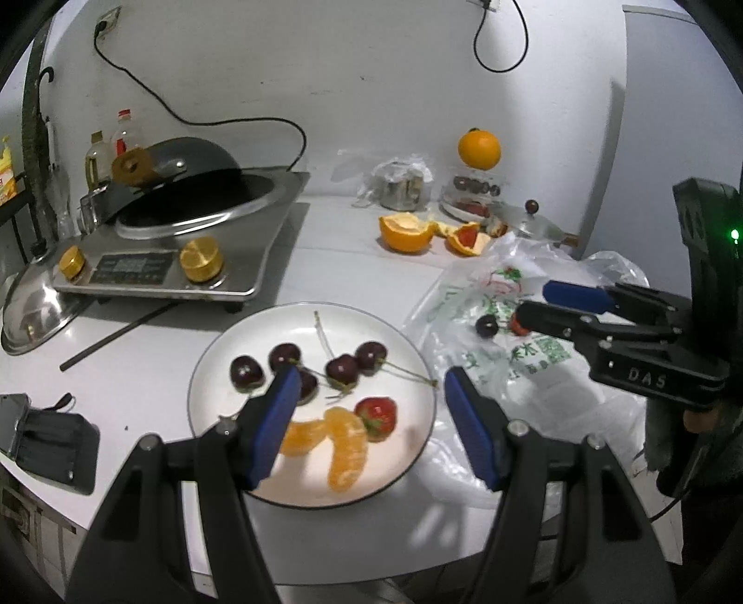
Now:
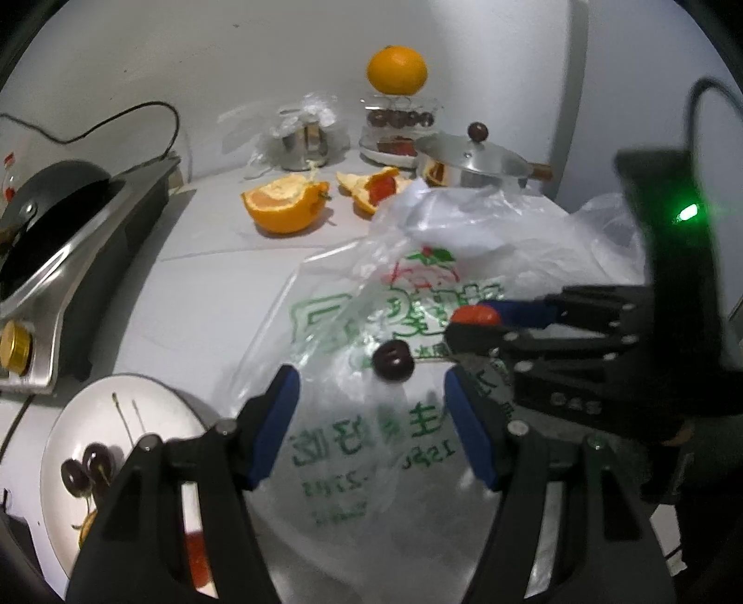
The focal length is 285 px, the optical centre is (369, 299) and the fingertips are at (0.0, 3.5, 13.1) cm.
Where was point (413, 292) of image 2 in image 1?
[493, 296]
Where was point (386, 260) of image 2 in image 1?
[488, 272]
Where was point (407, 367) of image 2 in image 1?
[494, 331]
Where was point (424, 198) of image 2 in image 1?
[514, 240]
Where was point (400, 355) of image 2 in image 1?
[491, 322]
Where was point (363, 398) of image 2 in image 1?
[471, 344]
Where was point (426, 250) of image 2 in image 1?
[509, 269]
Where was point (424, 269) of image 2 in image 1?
[503, 282]
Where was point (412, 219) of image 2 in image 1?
[506, 251]
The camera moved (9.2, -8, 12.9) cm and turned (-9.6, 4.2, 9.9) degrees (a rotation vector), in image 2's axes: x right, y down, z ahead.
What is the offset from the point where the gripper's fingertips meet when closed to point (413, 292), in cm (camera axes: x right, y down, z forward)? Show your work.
Same point in image 1: (493, 296)
Lens distortion: small
Without the rotation = (493, 296) rotated by (9.6, -4.2, -9.9) degrees = (465, 229)
Shift in y = 229 - 292 = -63 px
Pixels from centre = 229 - 299 = -70 px
Depth = (focal length * move down - pixels from centre * move ahead) / shift = (285 * (-8) - (-70) * 12.9) / (-63) = (-2280 - (-903)) / (-63) = -1377 / (-63) = 21.9 cm
Right of the camera = (x - centre x) * depth / focal length = (413 - 369) * 21.9 / 285 = 3.4 cm
Down from the camera = (y - centre y) * depth / focal length = (292 - 299) * 21.9 / 285 = -0.5 cm
Offset = (right, down, depth) - fingertips = (3.4, -0.5, 21.9) - (0.0, 3.5, 13.1) = (3.4, -4.0, 8.8) cm
Between the fingers? no
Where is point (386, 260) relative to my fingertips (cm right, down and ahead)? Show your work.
Same point in image 1: (488, 272)
Lens distortion: too large to triangulate
Depth ~ 17.6 cm
Right of the camera = (x - centre x) * depth / focal length = (386 - 369) * 17.6 / 285 = 1.0 cm
Down from the camera = (y - centre y) * depth / focal length = (260 - 299) * 17.6 / 285 = -2.4 cm
Offset = (right, down, depth) - fingertips = (1.0, -2.4, 17.6) - (0.0, 3.5, 13.1) = (1.0, -5.9, 4.5) cm
Between the fingers? no
